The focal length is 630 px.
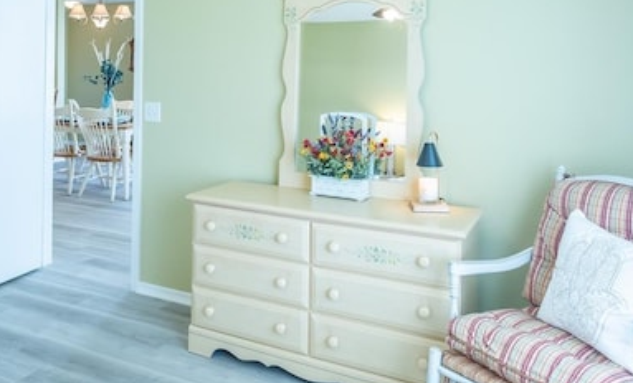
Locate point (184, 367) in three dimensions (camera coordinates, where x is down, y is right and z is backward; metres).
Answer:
(0.82, -0.62, -2.91)

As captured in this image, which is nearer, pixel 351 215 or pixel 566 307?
pixel 566 307

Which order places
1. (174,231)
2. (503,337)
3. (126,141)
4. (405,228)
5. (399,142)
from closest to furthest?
(503,337) → (405,228) → (399,142) → (174,231) → (126,141)

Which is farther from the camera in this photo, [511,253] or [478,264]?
[511,253]

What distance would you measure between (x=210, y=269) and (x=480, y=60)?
1.57m

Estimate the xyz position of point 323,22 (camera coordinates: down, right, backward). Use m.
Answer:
(-0.86, 0.03, -3.16)

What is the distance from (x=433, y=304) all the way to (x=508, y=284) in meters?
0.56

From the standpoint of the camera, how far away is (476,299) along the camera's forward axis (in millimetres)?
2892

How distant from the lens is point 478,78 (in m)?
2.86

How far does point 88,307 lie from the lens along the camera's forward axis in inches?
142

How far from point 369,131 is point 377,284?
2.69 feet

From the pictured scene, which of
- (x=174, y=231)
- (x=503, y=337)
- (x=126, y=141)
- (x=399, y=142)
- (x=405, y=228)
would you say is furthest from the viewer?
(x=126, y=141)

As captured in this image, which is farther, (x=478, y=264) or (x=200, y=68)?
(x=200, y=68)

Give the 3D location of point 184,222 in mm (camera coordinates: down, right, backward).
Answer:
(179, -782, -3674)

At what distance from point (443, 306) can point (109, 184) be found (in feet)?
19.4

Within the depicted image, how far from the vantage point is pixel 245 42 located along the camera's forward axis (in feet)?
11.1

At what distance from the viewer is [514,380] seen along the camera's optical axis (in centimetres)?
201

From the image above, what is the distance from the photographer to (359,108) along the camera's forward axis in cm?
310

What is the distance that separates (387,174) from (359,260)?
0.60 meters

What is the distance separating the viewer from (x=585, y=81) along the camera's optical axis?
267 cm

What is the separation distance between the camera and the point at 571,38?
2.68m

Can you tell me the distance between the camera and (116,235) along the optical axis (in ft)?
17.3

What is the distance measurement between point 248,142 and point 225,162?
191 millimetres
